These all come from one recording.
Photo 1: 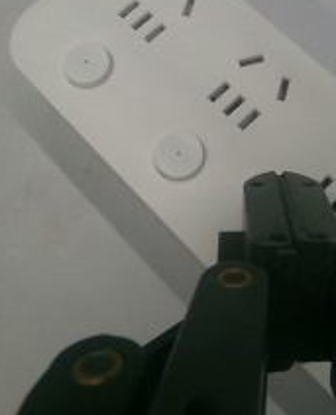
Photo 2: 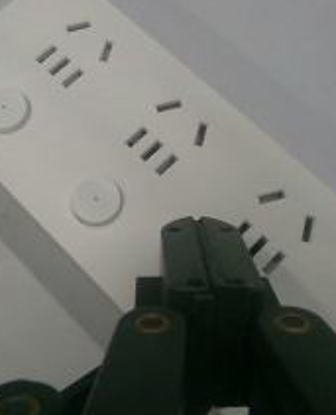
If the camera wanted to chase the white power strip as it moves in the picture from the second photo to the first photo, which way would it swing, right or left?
right
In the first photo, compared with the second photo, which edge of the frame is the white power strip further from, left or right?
left
